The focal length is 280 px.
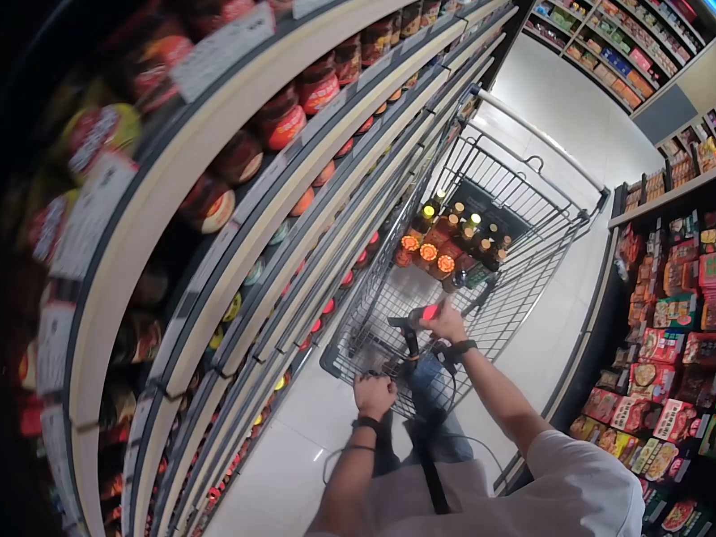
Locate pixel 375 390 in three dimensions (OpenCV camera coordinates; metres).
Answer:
(0.036, 0.286, 0.600)

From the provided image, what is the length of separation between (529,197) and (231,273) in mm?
750

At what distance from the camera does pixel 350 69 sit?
1.032ft

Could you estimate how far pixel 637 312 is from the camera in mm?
1003

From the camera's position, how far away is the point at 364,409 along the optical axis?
578mm

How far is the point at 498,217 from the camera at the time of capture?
30.53 inches

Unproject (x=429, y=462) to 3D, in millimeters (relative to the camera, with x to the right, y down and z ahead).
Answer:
(130, 389, 438)

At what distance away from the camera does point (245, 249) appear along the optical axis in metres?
0.32

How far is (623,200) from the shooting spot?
1.43 metres

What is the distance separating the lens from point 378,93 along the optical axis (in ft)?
1.17

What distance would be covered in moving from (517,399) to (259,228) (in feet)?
1.58

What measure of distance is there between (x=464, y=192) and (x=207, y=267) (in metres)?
0.75

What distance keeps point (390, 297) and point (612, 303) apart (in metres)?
1.66

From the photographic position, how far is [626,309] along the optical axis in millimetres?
1224

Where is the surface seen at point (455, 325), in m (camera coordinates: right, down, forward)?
(0.226, 0.135, 0.610)

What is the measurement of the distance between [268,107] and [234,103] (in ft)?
0.38

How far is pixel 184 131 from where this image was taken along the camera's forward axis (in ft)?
0.47
